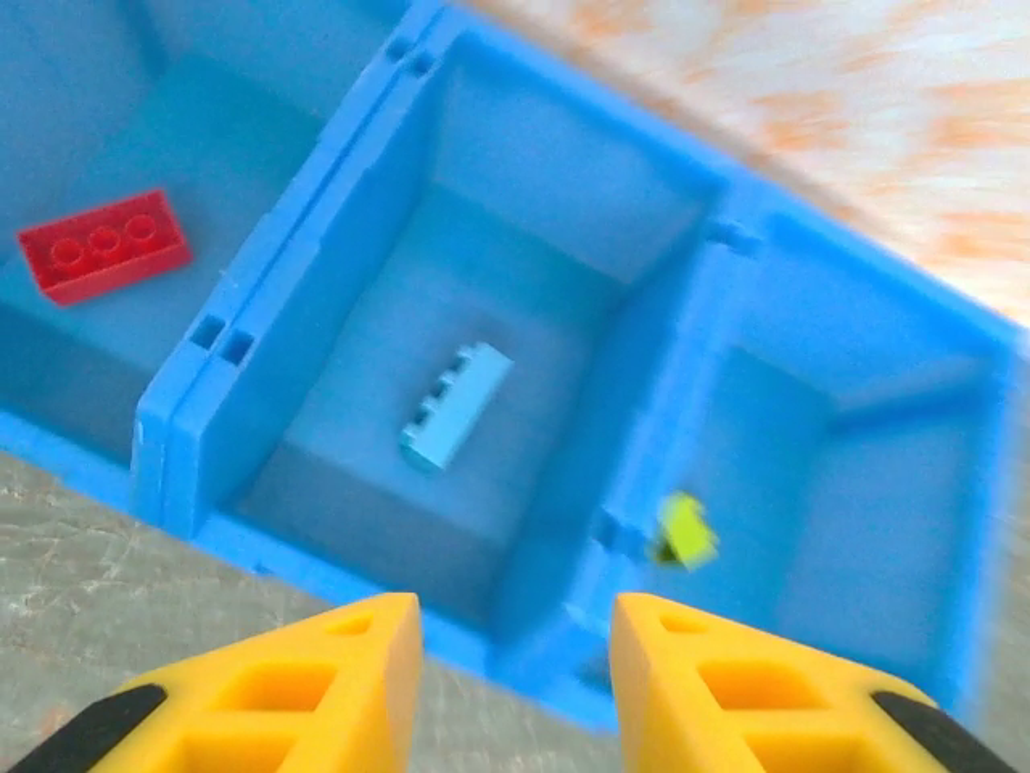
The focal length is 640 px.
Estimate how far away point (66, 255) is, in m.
0.29
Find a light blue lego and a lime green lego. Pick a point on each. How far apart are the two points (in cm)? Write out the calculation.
Light blue lego: at (456, 405), depth ≈ 30.0 cm
Lime green lego: at (686, 530), depth ≈ 31.2 cm
Gap across the image ≈ 12.9 cm
Depth gap = 31.2 - 30.0 = 1.2 cm
Total distance = sqrt(gap across the image^2 + depth gap^2) = sqrt(12.9^2 + 1.2^2) = 13.0 cm
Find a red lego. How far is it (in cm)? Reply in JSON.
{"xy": [105, 245], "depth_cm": 29.5}
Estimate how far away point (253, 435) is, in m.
0.26
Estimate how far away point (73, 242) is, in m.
0.29
